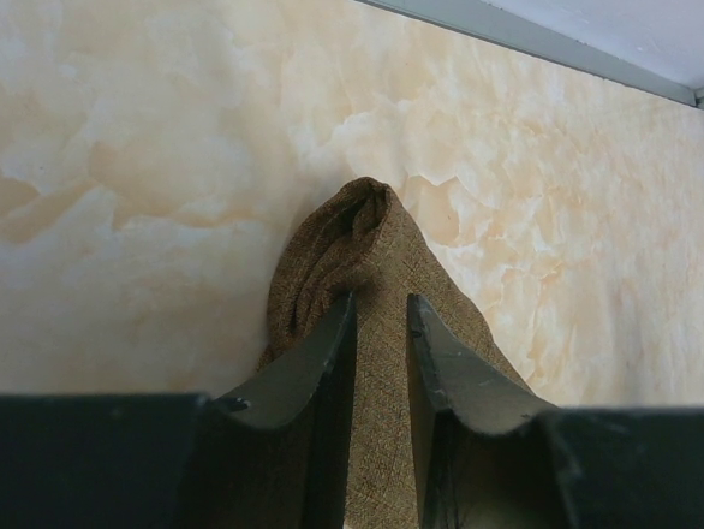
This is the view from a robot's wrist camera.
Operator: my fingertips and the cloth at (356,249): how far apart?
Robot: Roughly 18 millimetres.
